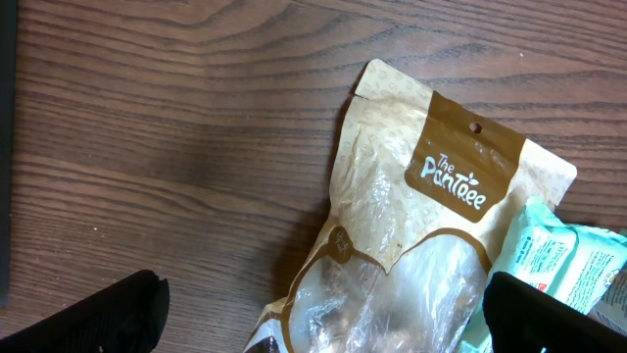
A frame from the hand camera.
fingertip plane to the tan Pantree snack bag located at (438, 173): 0.094 metres
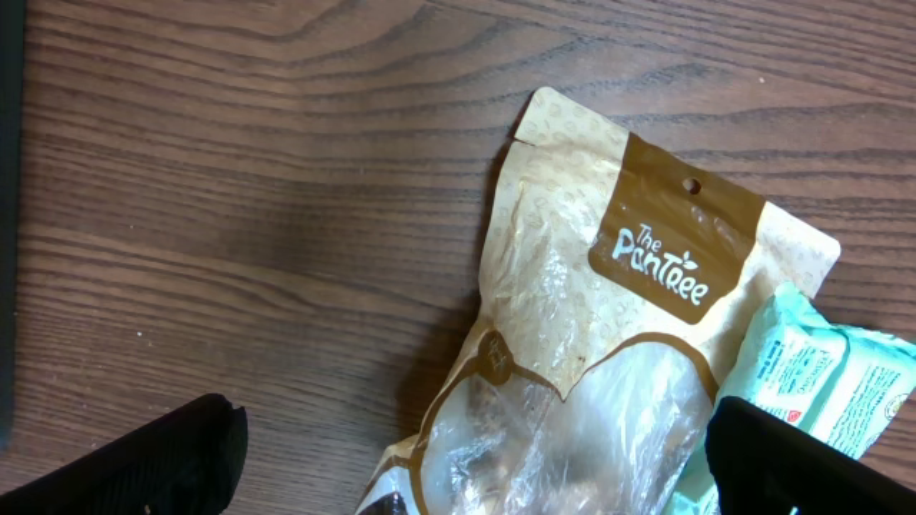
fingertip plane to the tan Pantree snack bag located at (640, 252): 0.094 metres
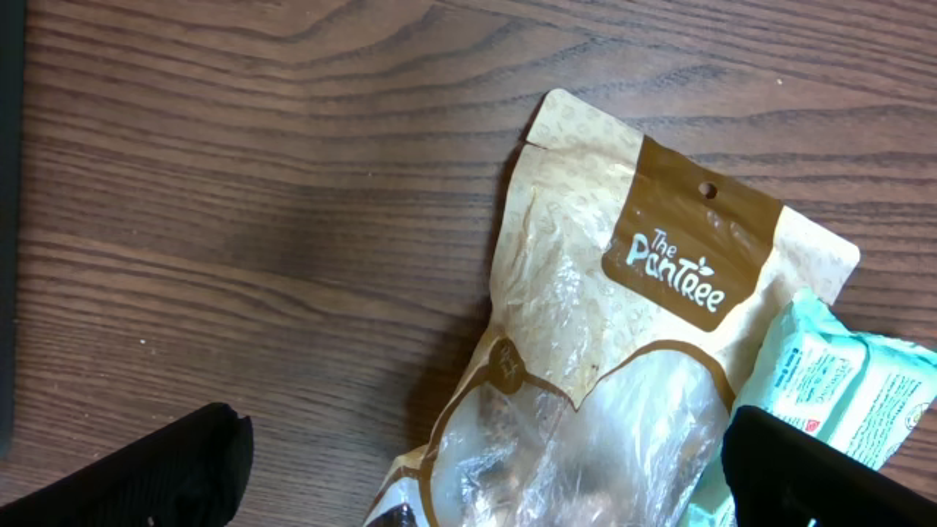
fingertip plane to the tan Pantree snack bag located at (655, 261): 0.094 metres
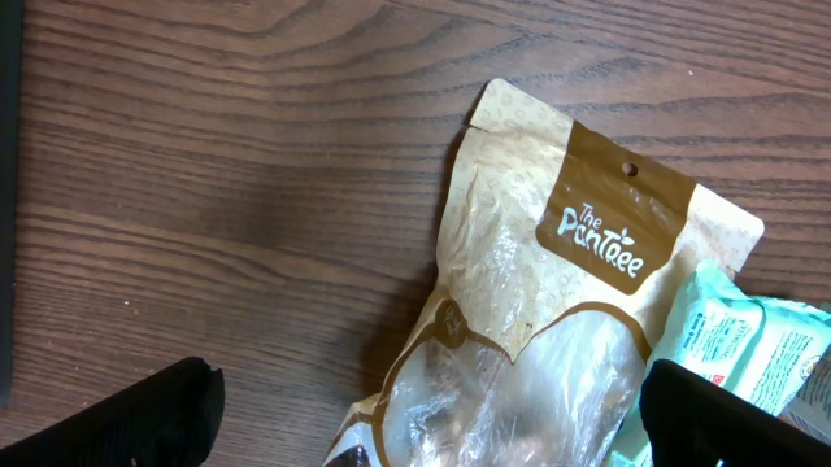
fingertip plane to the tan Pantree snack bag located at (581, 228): 0.094 metres
